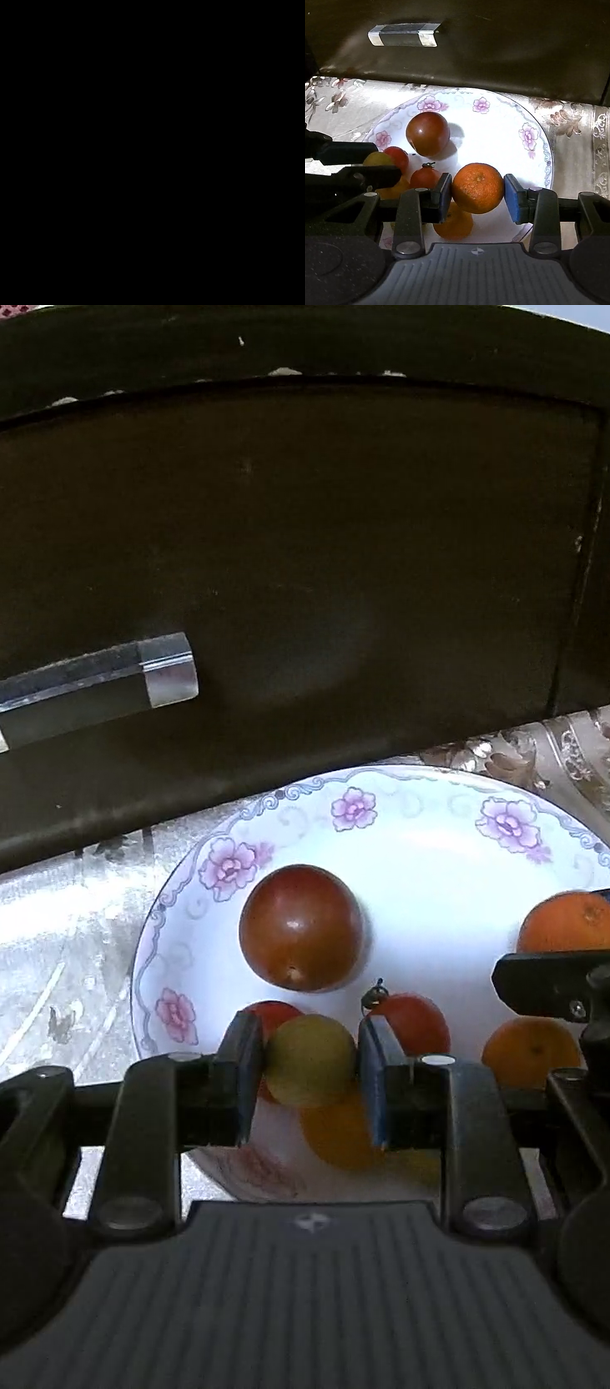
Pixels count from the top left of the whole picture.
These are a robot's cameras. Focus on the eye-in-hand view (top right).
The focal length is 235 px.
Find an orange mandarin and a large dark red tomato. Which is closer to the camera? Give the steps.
Orange mandarin: pixel (478, 188), depth: about 12.5 cm
Large dark red tomato: pixel (427, 134), depth: about 20.5 cm
Comparison: 12.5 < 20.5
Closer to the camera: orange mandarin
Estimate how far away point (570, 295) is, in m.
0.038
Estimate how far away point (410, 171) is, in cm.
21.8
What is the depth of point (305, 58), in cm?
33.5
